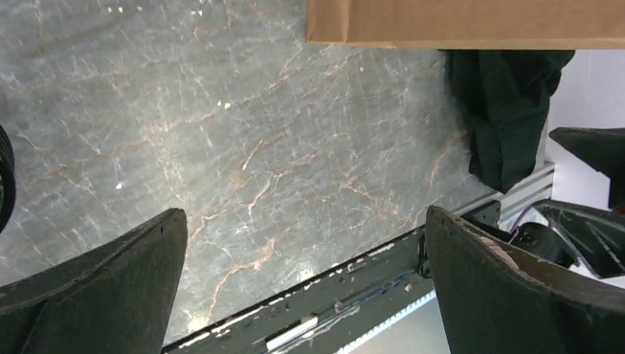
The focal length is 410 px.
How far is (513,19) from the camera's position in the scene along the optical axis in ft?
0.766

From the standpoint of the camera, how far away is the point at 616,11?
194 mm

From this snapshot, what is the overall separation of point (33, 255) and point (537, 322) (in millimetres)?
331

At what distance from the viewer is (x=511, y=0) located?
232 millimetres

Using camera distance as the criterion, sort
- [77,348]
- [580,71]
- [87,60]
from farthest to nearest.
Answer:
1. [580,71]
2. [87,60]
3. [77,348]

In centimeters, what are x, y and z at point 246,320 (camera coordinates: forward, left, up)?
(43.3, 6.9, -14.9)

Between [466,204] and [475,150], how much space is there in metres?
0.088

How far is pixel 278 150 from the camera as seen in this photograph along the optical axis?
0.406 metres

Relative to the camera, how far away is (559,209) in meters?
0.335

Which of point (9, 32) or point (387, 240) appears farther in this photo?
point (387, 240)

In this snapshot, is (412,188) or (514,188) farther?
(514,188)

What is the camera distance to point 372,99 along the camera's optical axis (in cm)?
46.6

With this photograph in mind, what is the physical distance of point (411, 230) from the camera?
0.570 meters

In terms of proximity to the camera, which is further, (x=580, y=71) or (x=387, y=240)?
(x=580, y=71)

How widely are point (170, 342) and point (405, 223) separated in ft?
1.056

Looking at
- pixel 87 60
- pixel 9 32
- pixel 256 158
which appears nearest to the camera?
pixel 9 32

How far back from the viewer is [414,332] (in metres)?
0.633

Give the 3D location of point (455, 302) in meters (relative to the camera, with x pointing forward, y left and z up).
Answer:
(0.119, -0.040, -0.036)

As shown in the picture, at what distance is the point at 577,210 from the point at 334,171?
22.9cm

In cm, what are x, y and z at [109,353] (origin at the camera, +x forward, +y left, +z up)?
(9.1, 4.5, -3.9)

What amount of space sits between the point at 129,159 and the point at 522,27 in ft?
0.941

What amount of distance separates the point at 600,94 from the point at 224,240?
69.7 centimetres

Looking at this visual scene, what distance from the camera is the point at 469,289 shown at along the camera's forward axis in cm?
10.8
